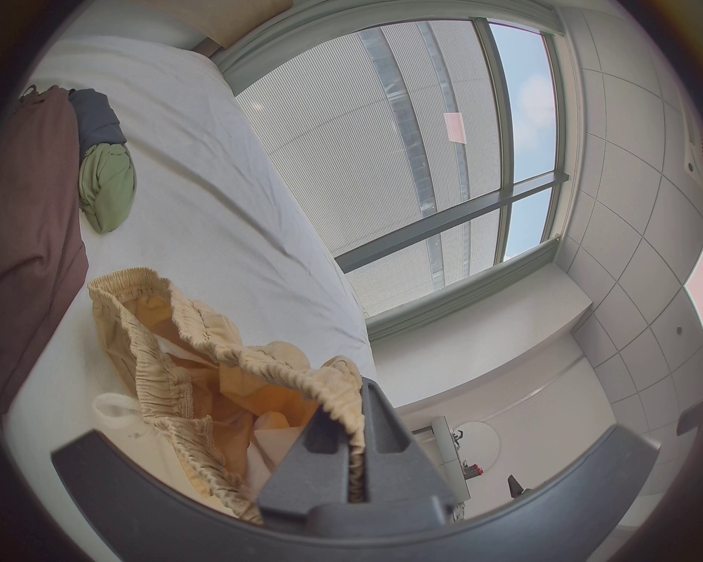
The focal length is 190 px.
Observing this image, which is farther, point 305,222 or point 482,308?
point 482,308

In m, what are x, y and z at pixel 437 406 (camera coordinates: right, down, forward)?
(1.064, 1.552, 1.957)

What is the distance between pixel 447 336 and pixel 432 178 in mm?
1573

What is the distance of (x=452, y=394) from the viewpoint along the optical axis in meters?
1.970

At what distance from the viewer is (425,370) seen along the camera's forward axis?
5.843 feet

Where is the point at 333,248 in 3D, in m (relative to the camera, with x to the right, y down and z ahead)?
(-0.147, -0.263, 1.498)

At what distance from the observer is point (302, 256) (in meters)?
0.791

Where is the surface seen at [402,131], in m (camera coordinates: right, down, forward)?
(0.327, -0.948, 0.985)

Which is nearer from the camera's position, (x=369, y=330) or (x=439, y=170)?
(x=439, y=170)

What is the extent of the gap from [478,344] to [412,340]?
0.721 metres

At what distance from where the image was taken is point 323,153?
101.8 centimetres

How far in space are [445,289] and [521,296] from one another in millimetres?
1043

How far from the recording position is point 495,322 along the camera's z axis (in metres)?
1.734

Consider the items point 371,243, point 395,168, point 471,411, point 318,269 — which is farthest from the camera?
point 471,411

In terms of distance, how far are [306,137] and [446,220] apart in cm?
115.8

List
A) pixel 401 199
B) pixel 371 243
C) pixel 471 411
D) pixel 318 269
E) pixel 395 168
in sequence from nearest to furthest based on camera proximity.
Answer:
pixel 318 269
pixel 395 168
pixel 401 199
pixel 371 243
pixel 471 411

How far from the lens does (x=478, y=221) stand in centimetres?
143.8

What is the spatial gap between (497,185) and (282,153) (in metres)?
1.737

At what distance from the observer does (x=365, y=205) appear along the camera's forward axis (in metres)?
1.301

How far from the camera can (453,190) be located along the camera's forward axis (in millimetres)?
1306

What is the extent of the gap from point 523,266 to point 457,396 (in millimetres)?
1756

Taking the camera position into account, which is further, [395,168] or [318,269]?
[395,168]

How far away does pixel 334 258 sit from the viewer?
156.5 centimetres
